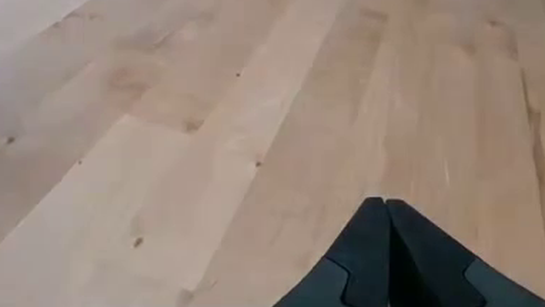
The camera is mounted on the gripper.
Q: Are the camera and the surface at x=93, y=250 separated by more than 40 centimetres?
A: no
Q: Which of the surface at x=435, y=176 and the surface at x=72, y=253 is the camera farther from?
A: the surface at x=435, y=176
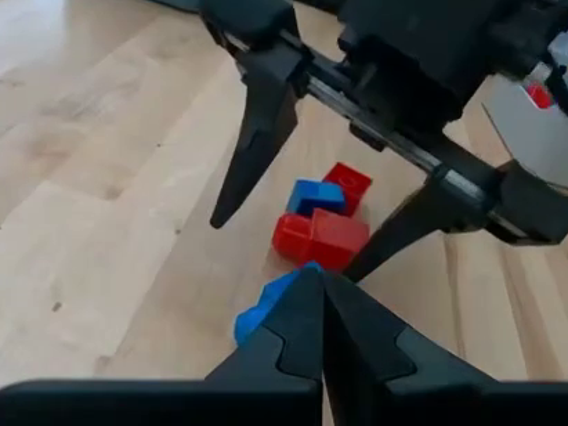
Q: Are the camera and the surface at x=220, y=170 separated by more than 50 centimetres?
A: no
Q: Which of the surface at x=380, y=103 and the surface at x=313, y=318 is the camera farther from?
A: the surface at x=380, y=103
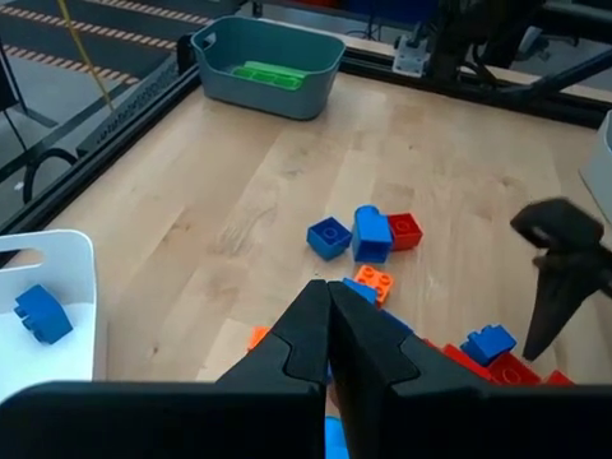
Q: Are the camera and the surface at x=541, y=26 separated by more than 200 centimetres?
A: no
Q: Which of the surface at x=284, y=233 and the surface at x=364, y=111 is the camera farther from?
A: the surface at x=364, y=111
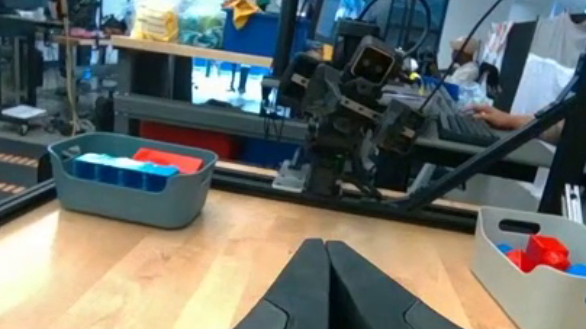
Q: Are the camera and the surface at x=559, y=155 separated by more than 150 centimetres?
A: no
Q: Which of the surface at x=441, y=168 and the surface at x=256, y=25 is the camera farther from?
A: the surface at x=256, y=25
